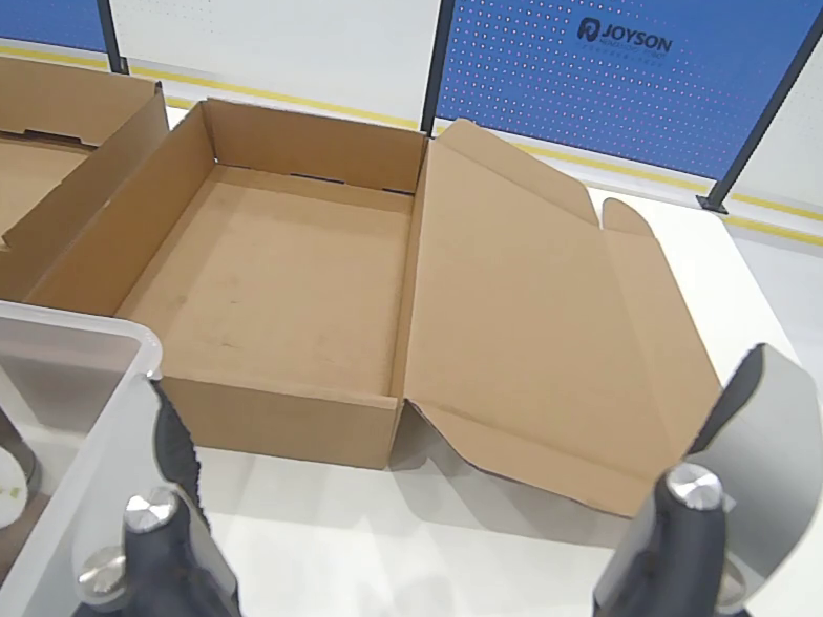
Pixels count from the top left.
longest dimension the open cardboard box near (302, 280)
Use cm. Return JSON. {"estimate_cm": 48.4}
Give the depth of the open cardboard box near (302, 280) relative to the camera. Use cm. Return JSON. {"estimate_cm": 40.7}
